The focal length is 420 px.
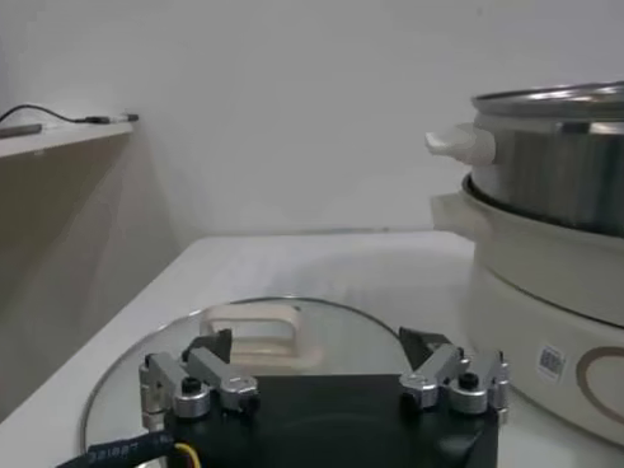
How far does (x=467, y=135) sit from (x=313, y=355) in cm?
21.1

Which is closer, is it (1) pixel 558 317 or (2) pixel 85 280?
(1) pixel 558 317

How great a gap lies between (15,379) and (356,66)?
0.984m

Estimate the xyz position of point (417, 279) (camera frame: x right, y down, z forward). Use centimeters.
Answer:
(13.3, 5.7, 53.7)

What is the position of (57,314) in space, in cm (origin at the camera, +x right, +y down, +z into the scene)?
(-53.1, 16.8, 84.2)

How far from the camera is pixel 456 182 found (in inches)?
26.46

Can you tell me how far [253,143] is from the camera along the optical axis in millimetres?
692

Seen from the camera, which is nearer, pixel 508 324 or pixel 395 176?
pixel 508 324

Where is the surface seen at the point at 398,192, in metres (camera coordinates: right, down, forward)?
(0.140, -0.067, 0.689)

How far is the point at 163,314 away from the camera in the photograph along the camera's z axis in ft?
1.602

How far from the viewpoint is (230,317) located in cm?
34.7

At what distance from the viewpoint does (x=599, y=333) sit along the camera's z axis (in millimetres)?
261

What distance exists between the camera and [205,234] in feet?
2.468

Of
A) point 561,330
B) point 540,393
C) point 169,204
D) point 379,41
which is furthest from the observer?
point 169,204

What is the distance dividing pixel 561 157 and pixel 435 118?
41.8 centimetres

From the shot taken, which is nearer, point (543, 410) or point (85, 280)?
point (543, 410)

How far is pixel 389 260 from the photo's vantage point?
0.600 m

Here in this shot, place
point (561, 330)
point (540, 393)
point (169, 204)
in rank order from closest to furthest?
point (561, 330) < point (540, 393) < point (169, 204)

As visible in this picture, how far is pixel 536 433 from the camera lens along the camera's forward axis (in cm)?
29.4

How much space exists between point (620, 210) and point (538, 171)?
5.2 cm

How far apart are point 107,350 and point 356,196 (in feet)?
1.439

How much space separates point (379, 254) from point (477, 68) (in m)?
0.307

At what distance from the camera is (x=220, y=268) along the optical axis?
1.994 ft
